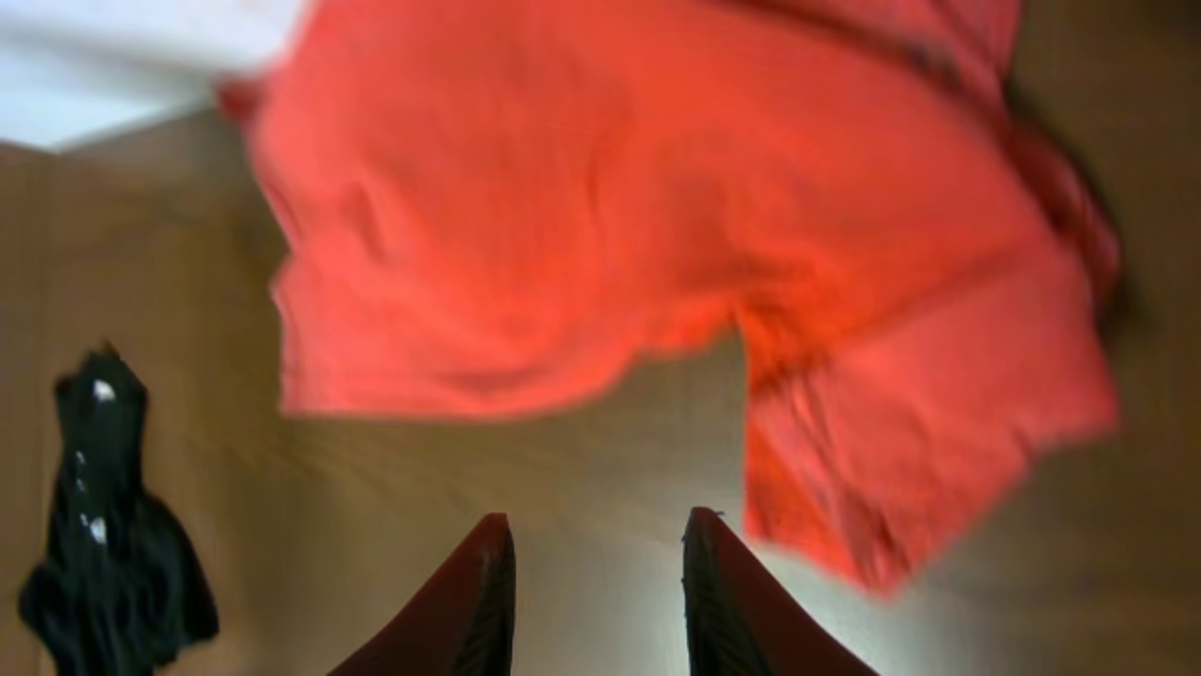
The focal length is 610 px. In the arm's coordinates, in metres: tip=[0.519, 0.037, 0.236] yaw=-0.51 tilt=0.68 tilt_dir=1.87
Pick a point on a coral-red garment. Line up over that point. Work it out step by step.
Coral-red garment: at (582, 181)
Where the gripper would land: (842, 416)
Offset right in the image ≈ -0.150 m
Offset up in the image ≈ 0.136 m
Image right, in the arm's axes = (cos(yaw), sin(yaw)) = (cos(-0.51), sin(-0.51)) = (0.873, -0.488)
Image up, in the arm's axes = (-sin(yaw), cos(yaw)) = (0.488, 0.873)
Move = offset right × image right + offset up × image up = -0.150 × (0.873, -0.488) + 0.136 × (0.488, 0.873) = (-0.065, 0.192) m
Goal = tip + move = (0.519, 0.037) + (-0.065, 0.192) = (0.454, 0.229) m
Distance to move = √((-0.065)² + 0.192²) = 0.203 m
Lined up before moving (within 0.02 m)? 0.203 ≥ 0.02, so no
